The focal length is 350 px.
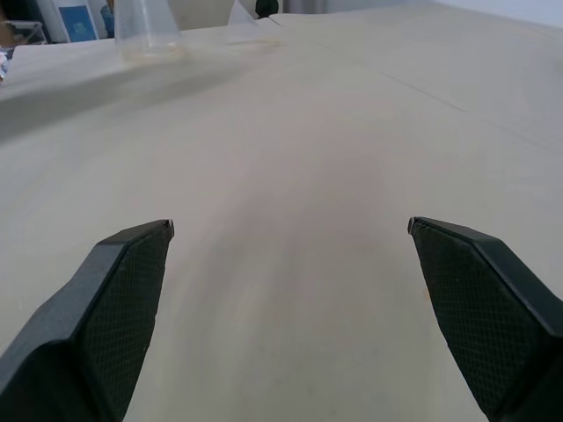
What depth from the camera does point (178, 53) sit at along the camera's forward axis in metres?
0.48

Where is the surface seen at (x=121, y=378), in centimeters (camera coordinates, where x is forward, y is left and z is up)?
(6.7, 3.0, -3.2)

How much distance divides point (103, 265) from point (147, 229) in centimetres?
2.2

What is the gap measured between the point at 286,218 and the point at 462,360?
0.431 ft

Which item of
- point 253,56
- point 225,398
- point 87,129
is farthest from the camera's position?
point 253,56

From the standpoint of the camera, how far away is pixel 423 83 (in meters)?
0.38

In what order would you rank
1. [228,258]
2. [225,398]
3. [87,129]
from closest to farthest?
[225,398] < [228,258] < [87,129]

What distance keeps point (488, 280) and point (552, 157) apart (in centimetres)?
25.2

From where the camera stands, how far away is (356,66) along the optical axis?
43.0 cm

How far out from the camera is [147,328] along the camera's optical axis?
3.11 inches

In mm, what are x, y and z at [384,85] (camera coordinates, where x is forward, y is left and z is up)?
(376, -118, 136)

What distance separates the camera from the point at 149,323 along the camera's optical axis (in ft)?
0.26

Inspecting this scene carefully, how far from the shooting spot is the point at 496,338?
0.214 feet

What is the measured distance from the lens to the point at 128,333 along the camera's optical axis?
0.228ft

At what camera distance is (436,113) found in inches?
12.48

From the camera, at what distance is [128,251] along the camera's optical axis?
73 millimetres

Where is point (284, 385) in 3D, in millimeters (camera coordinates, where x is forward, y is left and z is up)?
(124, -3, -62)

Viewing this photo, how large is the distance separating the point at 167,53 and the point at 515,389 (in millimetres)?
528

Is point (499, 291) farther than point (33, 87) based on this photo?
No

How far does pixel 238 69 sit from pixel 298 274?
1.084 ft

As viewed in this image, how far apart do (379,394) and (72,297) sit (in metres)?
0.10

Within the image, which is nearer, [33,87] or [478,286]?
[478,286]

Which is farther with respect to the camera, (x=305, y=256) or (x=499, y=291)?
(x=305, y=256)
